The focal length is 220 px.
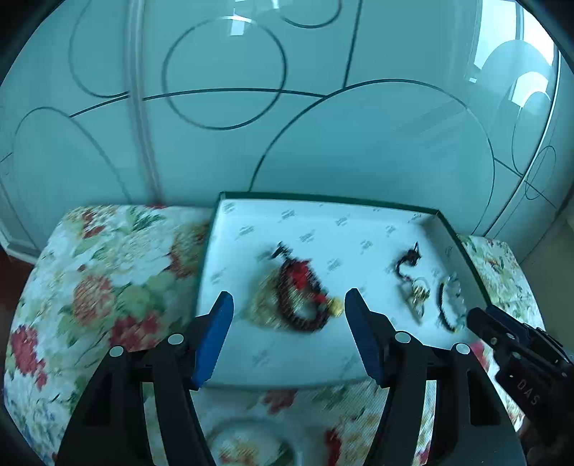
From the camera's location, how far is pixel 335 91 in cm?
21.2

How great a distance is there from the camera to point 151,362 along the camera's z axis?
6.2 centimetres

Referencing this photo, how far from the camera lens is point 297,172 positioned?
0.971 feet

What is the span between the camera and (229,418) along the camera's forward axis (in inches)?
4.94

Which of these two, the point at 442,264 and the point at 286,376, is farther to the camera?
the point at 442,264

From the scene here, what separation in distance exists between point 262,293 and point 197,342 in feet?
0.407

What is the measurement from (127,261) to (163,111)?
0.193m

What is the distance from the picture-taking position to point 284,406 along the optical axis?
0.456 ft

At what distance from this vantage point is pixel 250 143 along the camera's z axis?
262 millimetres

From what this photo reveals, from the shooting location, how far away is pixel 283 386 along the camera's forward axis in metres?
0.150

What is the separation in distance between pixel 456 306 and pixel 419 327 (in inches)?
2.98

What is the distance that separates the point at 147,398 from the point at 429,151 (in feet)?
1.460

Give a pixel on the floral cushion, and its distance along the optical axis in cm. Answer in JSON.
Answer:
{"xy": [108, 287], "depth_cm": 18.0}

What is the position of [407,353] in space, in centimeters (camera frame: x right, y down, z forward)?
(4.2, 4.1, 6.3)

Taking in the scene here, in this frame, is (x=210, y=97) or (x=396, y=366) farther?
(x=210, y=97)

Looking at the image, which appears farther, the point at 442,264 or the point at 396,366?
the point at 442,264

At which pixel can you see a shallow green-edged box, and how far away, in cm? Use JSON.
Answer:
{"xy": [448, 229], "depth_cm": 27.4}

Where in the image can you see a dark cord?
(399, 268)

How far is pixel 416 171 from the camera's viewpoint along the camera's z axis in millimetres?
288

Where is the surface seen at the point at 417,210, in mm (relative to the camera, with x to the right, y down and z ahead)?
(196, -45, 295)
